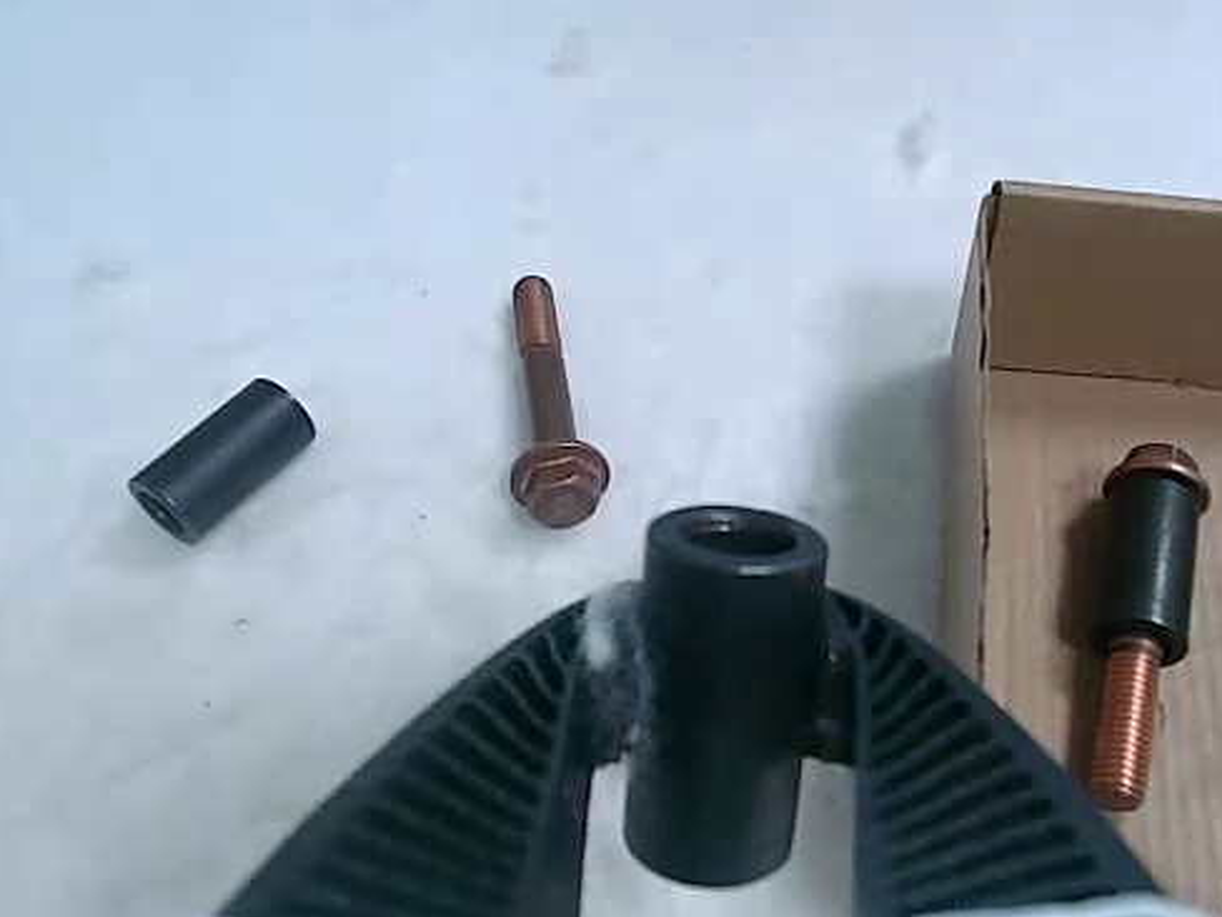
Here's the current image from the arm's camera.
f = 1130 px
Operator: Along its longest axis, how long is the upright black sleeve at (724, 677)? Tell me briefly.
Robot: Around 4.1 centimetres long.
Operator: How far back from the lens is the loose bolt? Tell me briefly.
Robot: Roughly 25.4 centimetres.
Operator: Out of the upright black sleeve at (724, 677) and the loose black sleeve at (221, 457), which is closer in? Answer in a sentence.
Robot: That's the upright black sleeve.
